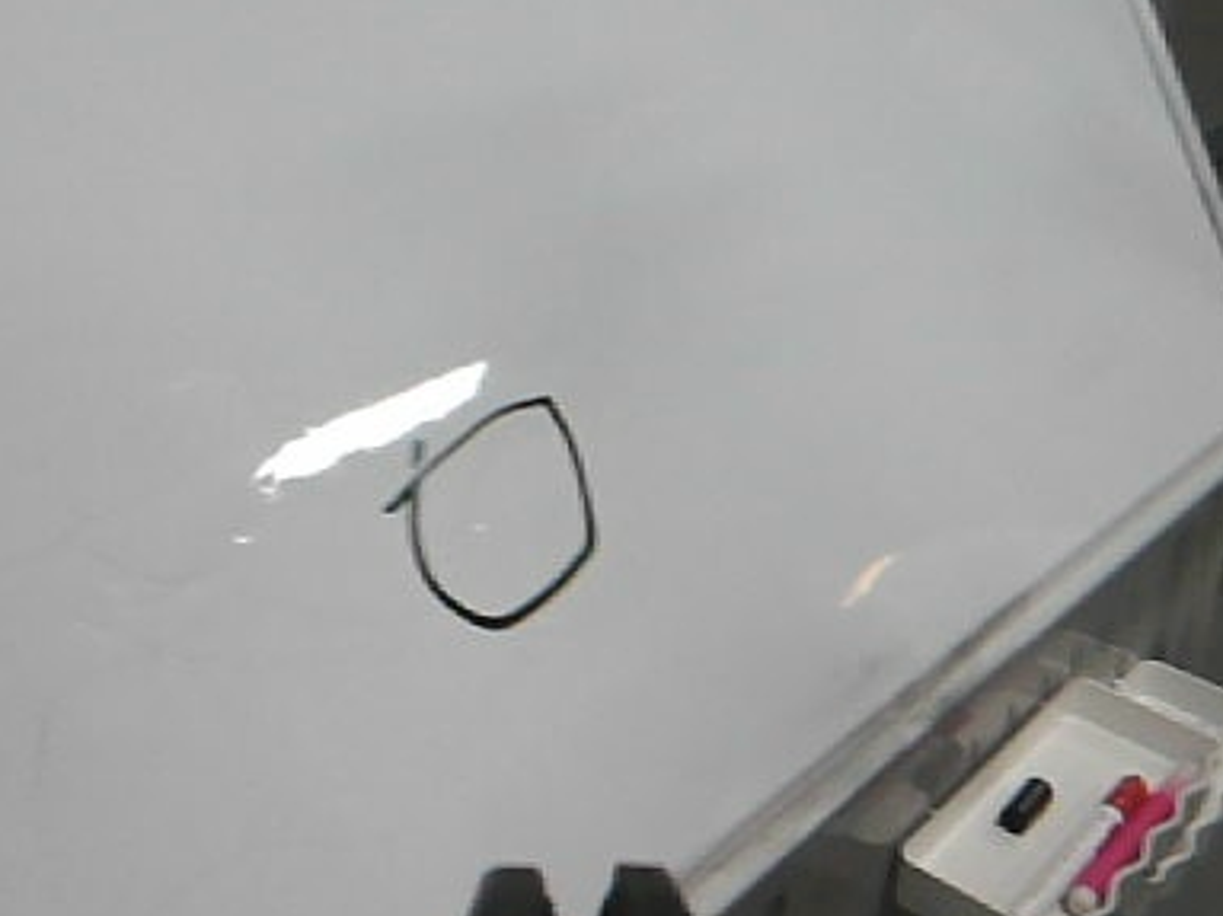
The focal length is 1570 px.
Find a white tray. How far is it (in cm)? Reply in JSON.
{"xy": [1096, 812], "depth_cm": 77.3}
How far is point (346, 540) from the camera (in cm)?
42.3
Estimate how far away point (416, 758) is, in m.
0.425
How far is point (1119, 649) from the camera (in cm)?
91.6
